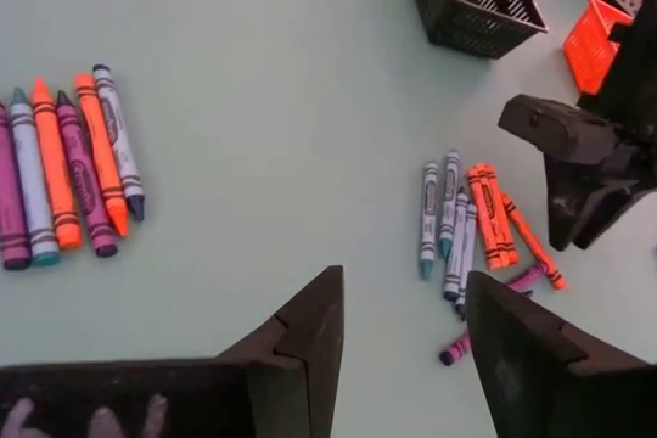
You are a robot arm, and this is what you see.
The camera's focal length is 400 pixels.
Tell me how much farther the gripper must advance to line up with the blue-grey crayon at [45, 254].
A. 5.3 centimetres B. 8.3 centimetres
A. 5.3 centimetres

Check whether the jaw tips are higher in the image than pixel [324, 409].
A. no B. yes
B. yes

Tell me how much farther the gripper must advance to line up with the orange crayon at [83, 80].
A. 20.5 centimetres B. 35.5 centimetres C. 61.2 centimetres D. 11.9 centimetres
D. 11.9 centimetres

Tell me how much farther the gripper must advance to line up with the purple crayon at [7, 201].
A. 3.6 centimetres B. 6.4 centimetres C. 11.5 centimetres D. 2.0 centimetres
B. 6.4 centimetres

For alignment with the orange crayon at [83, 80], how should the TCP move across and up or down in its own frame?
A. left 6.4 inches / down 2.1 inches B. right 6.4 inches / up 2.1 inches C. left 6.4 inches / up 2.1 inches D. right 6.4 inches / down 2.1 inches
C. left 6.4 inches / up 2.1 inches

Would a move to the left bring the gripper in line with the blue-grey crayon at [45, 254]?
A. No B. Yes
B. Yes

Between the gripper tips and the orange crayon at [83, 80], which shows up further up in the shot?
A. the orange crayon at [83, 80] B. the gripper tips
A. the orange crayon at [83, 80]

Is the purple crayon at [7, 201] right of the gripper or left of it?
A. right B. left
B. left

